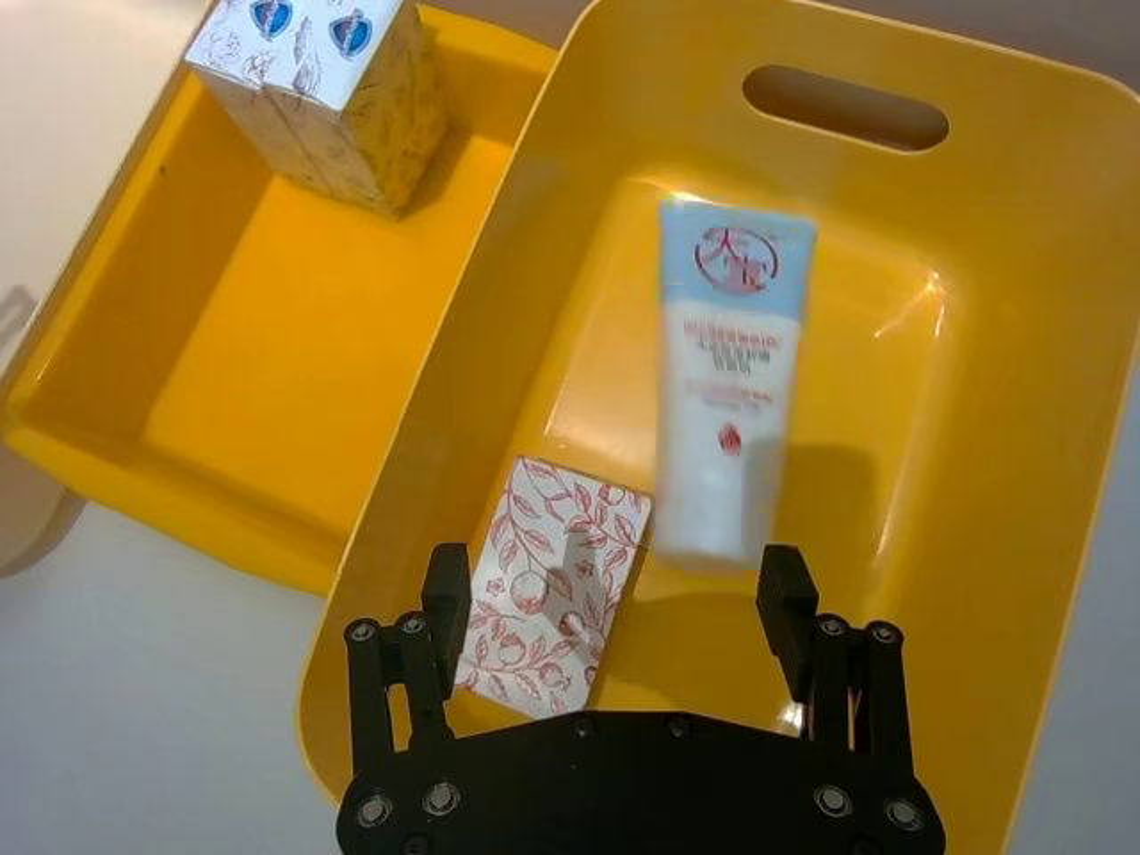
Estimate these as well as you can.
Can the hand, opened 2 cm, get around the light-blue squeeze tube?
No.
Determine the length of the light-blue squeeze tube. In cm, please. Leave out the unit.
14.0
